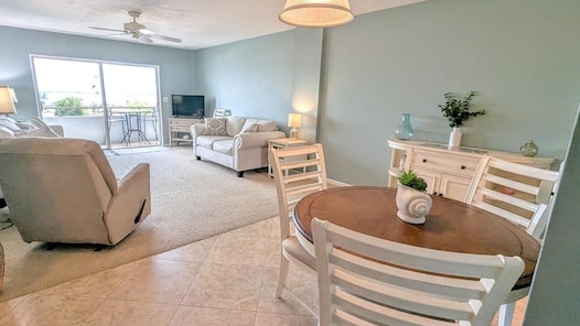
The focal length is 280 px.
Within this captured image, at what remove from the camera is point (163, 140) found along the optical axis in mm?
7134

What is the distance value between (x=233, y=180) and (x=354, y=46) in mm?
2621

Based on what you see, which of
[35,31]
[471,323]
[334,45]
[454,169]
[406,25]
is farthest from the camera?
[35,31]

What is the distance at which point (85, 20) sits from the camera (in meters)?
4.26

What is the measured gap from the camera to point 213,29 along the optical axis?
16.0 feet

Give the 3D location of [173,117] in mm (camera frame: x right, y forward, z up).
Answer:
(-2951, 6950, 1151)

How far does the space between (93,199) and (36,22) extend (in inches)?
179

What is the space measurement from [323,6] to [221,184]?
3.22 metres

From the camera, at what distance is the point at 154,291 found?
1.85 meters

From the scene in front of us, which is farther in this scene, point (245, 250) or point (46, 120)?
point (46, 120)

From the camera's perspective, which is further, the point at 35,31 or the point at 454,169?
the point at 35,31

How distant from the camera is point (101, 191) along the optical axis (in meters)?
2.02

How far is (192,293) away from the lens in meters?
1.85

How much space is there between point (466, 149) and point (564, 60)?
3.29ft

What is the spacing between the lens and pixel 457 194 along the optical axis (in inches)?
115

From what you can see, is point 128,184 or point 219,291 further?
point 128,184

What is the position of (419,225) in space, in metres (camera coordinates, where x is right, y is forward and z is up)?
(0.57, 1.32, -0.28)

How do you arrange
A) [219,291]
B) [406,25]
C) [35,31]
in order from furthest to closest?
1. [35,31]
2. [406,25]
3. [219,291]

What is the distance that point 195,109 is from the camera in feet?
23.0

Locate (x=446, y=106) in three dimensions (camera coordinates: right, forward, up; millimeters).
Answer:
(1678, 3240, 618)

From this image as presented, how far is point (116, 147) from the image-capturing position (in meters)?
6.73

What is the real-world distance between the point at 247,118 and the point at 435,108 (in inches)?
139

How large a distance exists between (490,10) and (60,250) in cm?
446
